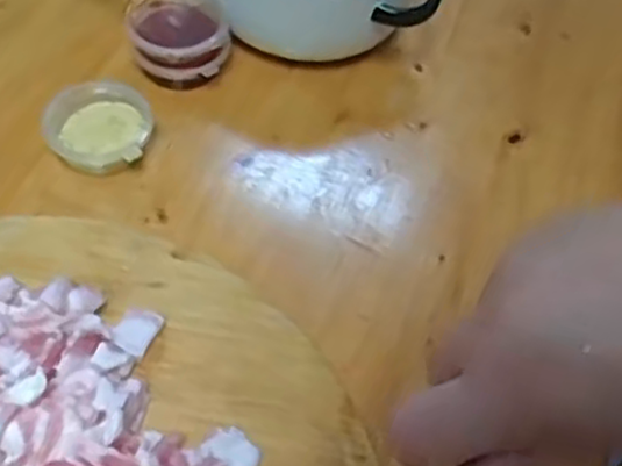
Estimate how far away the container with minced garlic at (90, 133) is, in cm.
50.0
